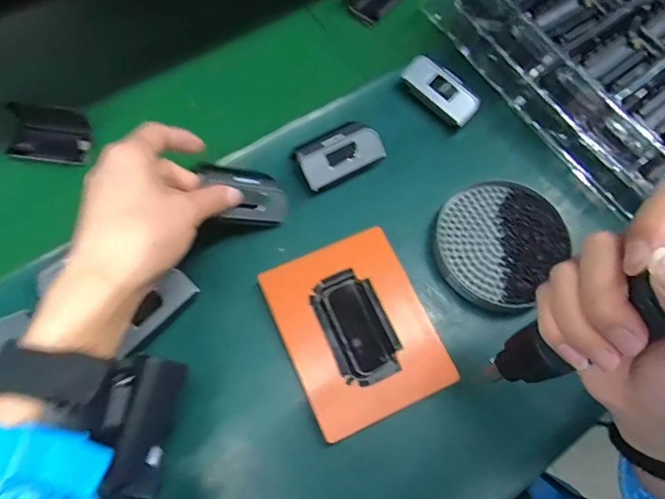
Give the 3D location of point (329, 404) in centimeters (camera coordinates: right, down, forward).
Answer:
(-0.2, 11.4, 33.2)

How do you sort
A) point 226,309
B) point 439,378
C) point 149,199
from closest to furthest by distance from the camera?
point 149,199 → point 439,378 → point 226,309

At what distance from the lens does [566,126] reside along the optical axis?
403mm

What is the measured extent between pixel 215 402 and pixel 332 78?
1.120ft

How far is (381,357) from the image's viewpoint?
354 millimetres

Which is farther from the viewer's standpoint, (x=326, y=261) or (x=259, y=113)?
(x=259, y=113)

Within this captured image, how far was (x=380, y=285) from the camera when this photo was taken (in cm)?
36.4

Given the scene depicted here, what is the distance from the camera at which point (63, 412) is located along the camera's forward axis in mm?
207

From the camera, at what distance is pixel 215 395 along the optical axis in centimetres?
35.2

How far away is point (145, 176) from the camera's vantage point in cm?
28.1

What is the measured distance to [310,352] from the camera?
343 mm

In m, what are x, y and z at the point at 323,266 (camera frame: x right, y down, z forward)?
(-0.007, 0.014, 0.370)

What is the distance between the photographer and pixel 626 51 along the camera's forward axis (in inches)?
16.24

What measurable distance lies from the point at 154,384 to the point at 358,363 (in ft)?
0.500

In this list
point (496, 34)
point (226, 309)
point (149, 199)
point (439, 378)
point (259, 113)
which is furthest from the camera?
point (259, 113)

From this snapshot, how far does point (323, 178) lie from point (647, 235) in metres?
0.254

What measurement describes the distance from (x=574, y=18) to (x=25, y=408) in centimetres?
51.2

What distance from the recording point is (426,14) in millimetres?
465

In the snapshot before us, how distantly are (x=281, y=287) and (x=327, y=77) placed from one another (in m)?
0.251

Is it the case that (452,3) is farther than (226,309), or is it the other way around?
(452,3)

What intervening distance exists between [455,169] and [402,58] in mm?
133

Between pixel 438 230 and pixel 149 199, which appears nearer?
pixel 149 199

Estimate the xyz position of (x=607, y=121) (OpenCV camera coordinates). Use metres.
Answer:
(0.235, -0.109, 0.386)
